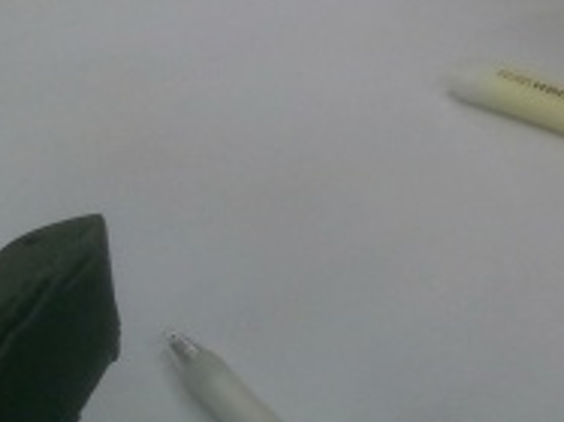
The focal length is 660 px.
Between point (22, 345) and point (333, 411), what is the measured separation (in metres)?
0.13

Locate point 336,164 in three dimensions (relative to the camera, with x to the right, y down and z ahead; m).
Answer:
(0.023, -0.019, 0.266)

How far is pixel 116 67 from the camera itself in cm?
32.2

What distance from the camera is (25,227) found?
0.24m

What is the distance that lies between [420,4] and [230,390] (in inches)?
10.95

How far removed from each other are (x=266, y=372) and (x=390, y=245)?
6.8 cm

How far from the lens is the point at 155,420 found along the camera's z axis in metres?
0.18

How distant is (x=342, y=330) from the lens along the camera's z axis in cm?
20.4

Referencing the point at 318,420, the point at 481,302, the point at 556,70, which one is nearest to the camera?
the point at 318,420

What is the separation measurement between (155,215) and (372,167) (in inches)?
3.45

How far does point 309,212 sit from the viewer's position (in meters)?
0.24

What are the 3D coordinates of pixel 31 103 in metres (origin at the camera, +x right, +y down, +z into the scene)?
(-0.110, -0.048, 0.299)

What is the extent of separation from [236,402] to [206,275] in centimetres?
5.3

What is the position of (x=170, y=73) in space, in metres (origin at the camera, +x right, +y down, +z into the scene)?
(-0.053, -0.066, 0.319)

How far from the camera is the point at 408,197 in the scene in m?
0.25

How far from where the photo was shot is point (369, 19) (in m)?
0.36

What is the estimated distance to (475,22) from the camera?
363 millimetres

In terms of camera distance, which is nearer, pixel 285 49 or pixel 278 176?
pixel 278 176

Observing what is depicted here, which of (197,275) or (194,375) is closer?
(194,375)

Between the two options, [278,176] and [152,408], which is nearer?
[152,408]

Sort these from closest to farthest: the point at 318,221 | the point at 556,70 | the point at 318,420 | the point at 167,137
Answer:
the point at 318,420 < the point at 318,221 < the point at 167,137 < the point at 556,70

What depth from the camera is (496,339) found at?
0.20 meters

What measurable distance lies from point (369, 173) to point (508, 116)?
8.0 cm
